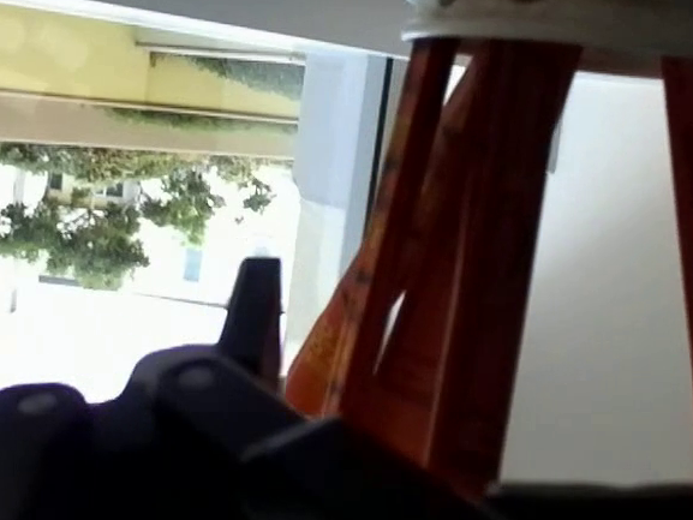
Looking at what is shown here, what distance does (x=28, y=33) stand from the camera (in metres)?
1.069

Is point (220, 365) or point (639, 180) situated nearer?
point (220, 365)

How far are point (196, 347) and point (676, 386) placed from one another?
3.427 feet

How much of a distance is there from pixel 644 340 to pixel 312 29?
21.95 inches

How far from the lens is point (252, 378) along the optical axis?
117 millimetres

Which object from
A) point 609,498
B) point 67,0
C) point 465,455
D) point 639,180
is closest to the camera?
point 609,498

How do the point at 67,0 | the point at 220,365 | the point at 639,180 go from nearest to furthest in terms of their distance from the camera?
1. the point at 220,365
2. the point at 67,0
3. the point at 639,180

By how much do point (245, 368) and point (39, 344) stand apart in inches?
44.71

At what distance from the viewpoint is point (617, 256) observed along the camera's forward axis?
3.693ft

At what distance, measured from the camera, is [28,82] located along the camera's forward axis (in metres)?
1.093

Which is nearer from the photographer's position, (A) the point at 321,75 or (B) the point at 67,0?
(B) the point at 67,0

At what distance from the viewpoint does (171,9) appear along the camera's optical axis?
0.868 m

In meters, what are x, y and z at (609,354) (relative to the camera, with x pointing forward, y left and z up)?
(1.142, -0.338, -0.121)

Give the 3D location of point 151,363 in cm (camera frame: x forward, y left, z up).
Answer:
(12.0, 2.6, -1.4)

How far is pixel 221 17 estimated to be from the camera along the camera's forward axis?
90.3 centimetres

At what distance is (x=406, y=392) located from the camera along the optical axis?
16.9cm

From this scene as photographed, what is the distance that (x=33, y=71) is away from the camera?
3.585 feet

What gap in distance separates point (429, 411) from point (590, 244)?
3.424ft

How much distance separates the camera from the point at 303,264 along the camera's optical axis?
1.486 m

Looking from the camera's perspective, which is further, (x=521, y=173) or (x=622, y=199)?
(x=622, y=199)

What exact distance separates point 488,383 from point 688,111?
2.56 inches

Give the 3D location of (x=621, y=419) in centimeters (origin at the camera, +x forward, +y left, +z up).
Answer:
(113.4, -34.9, -20.1)

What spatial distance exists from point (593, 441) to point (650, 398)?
111 millimetres
